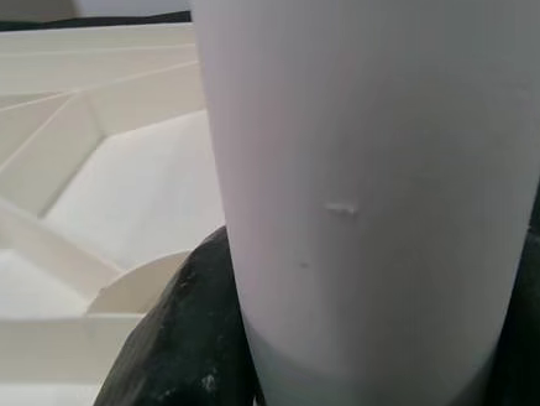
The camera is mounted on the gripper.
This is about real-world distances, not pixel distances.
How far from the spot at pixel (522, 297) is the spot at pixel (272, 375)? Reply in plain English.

My estimate is 3.4 cm.

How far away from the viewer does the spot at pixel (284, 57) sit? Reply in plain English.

Maybe 4.9 cm.

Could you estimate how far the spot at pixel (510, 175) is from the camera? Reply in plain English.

Roughly 5.0 cm from the viewpoint.

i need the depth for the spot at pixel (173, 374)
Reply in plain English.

That's 5.7 cm.

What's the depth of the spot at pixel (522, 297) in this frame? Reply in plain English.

I'd say 6.1 cm.

